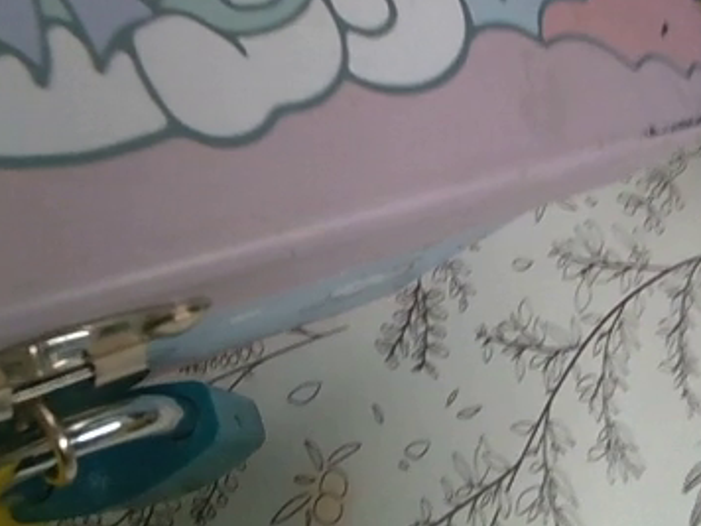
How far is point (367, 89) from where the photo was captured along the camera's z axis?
0.212ft

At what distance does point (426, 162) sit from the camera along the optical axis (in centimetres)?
6.5

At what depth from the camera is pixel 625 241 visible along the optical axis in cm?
18.8

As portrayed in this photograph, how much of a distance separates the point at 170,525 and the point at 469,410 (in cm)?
5.9

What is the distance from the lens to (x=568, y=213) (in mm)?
182

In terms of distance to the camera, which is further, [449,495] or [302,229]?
[449,495]

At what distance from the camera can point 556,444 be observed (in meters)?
0.16

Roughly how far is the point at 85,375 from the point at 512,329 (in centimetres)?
10.9

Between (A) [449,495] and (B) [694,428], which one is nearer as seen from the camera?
(A) [449,495]

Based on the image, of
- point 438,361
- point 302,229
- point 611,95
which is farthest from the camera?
point 438,361

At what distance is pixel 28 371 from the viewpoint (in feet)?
0.20

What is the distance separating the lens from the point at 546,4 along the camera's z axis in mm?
79

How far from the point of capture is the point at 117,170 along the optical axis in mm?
53

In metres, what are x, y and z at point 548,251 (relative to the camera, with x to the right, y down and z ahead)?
(0.045, -0.003, 0.174)

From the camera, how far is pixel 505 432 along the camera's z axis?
151 mm

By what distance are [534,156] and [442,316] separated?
85 mm

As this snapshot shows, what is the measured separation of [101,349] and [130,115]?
0.02 m

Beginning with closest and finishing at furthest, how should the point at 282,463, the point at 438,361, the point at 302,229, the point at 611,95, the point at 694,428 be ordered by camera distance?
the point at 302,229 → the point at 611,95 → the point at 282,463 → the point at 438,361 → the point at 694,428

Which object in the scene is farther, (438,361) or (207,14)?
(438,361)

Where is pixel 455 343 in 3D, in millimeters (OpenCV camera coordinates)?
(21, 16, 153)

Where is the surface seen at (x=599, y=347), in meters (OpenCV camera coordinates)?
(0.056, 0.019, 0.171)

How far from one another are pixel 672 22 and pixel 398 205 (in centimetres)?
5.0
